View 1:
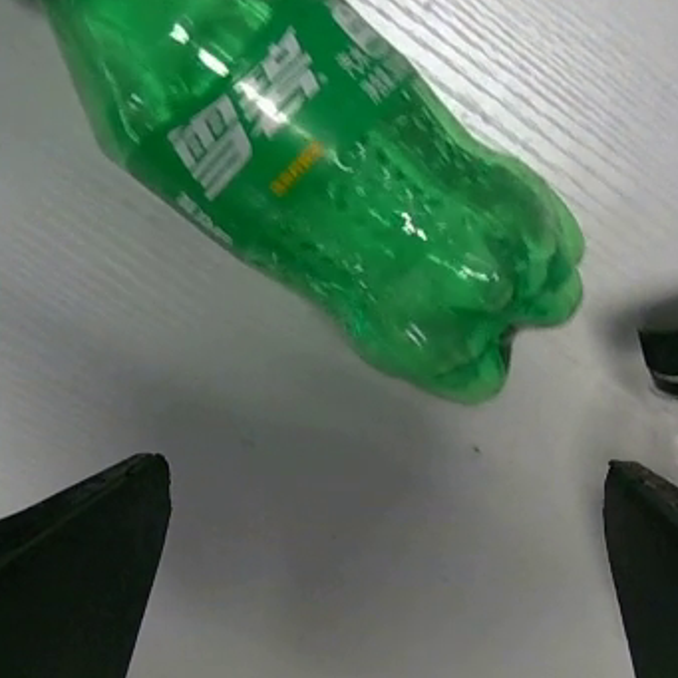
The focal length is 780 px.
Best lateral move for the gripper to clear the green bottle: right.
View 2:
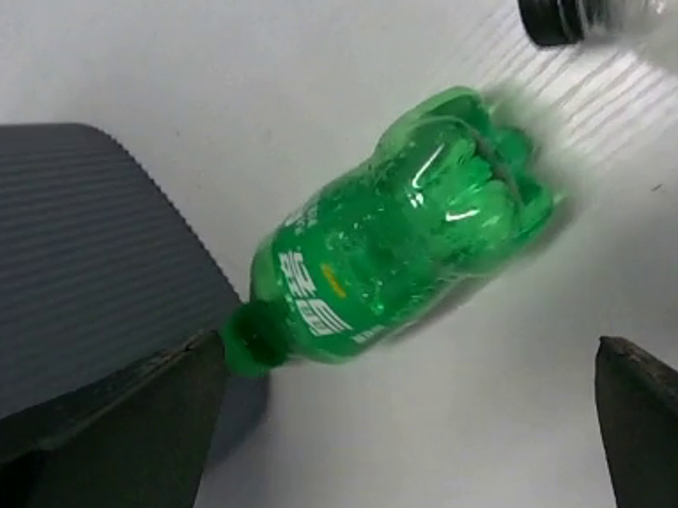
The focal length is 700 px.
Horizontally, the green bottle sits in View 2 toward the right.
